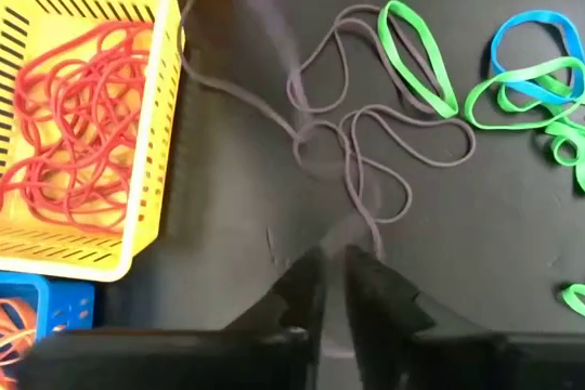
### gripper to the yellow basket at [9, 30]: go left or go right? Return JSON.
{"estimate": "left"}

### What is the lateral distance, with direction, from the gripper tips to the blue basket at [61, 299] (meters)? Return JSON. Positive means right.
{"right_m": -0.120}

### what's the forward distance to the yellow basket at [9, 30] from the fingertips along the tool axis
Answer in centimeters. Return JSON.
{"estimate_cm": 11.7}

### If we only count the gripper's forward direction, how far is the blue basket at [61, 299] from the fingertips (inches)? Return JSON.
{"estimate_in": 1.4}

